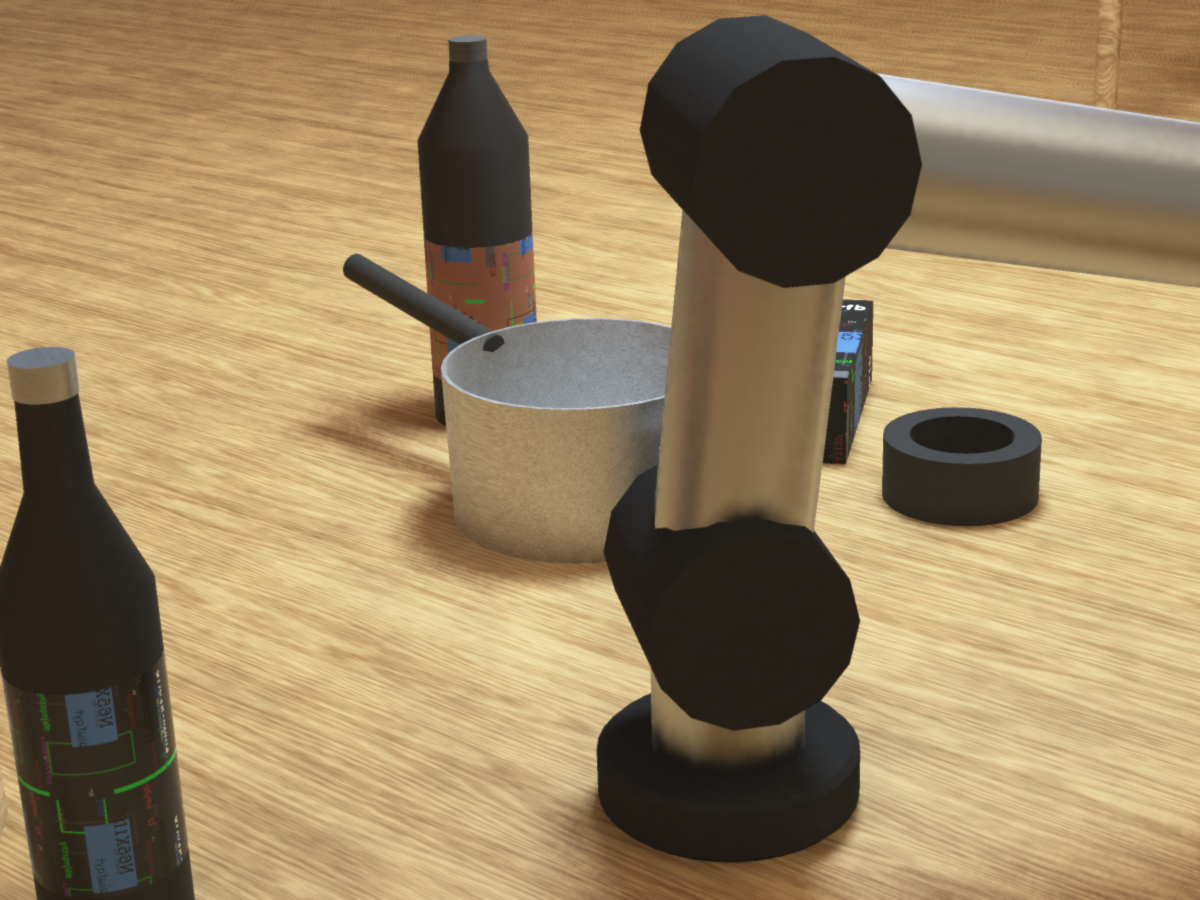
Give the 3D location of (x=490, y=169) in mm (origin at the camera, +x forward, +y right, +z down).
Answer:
(1572, -85, -218)

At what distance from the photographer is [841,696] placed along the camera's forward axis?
1217mm

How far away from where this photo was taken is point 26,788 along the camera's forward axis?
37.94 inches

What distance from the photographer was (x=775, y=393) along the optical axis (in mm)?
991

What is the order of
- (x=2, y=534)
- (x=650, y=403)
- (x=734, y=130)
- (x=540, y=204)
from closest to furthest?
(x=734, y=130) < (x=650, y=403) < (x=2, y=534) < (x=540, y=204)

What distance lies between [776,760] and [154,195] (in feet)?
5.111

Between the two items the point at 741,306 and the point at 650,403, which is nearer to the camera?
the point at 741,306

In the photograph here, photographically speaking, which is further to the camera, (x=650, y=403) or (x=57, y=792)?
(x=650, y=403)

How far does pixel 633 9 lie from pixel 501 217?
6.753 ft

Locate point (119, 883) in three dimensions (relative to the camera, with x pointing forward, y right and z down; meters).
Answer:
(0.972, -0.230, 0.208)

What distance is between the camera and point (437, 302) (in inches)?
61.36

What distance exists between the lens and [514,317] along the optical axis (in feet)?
5.329

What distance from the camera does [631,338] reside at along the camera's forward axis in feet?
5.055

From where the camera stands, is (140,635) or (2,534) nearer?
(140,635)

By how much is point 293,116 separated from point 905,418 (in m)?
1.520

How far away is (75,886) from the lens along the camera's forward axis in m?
0.970

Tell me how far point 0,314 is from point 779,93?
1266 mm

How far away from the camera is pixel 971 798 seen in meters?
1.105

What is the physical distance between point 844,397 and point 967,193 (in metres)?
0.569

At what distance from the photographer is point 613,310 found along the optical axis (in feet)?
6.369

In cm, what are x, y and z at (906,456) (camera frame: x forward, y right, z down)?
(144.8, 21.9, 0.5)

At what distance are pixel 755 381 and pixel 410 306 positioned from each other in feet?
2.055

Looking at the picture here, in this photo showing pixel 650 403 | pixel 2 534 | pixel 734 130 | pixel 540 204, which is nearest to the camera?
pixel 734 130
